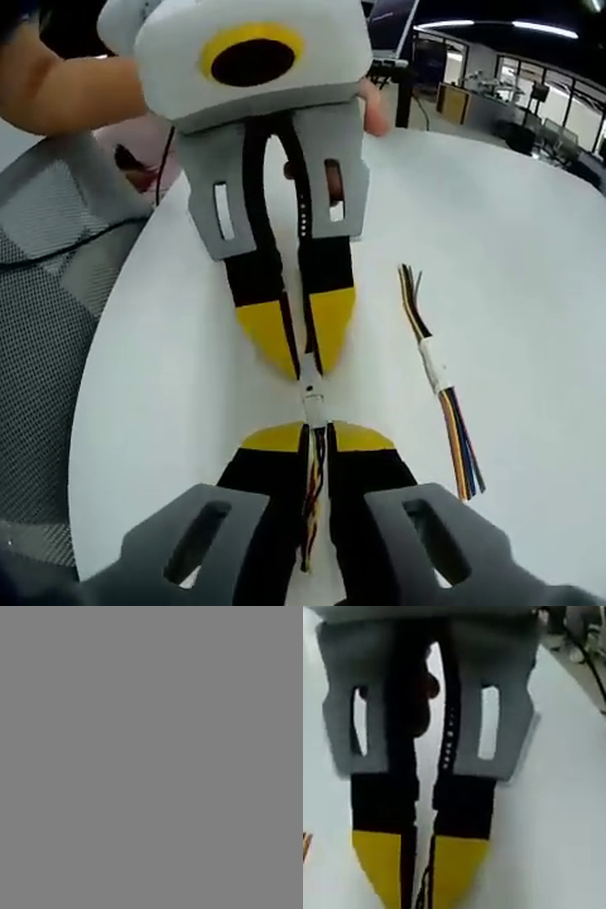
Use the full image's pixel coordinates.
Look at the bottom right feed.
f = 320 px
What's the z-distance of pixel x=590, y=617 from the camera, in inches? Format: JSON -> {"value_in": 103.0}
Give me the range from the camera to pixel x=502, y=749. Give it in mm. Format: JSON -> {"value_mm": 112}
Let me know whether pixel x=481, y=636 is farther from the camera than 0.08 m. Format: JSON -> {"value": true}
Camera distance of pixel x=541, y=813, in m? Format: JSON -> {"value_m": 0.192}
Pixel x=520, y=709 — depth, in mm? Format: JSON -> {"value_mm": 111}
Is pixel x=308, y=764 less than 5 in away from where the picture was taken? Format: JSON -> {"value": false}
